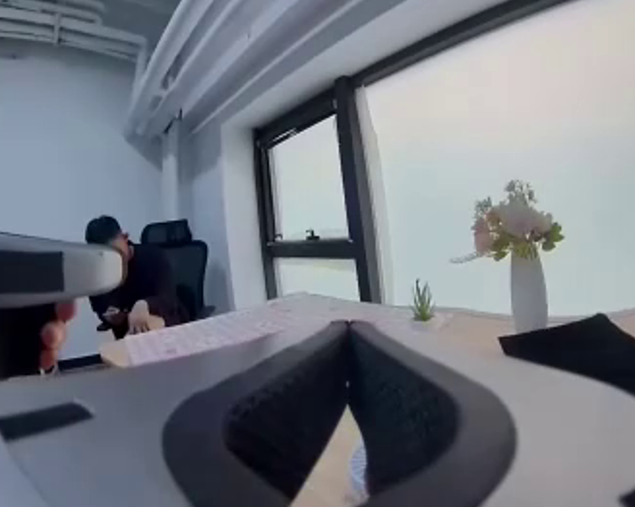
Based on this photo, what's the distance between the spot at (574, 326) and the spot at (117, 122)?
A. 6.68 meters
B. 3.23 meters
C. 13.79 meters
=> B
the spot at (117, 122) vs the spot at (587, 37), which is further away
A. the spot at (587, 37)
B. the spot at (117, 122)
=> B
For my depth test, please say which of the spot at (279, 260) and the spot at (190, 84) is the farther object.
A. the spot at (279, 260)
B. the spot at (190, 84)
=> A
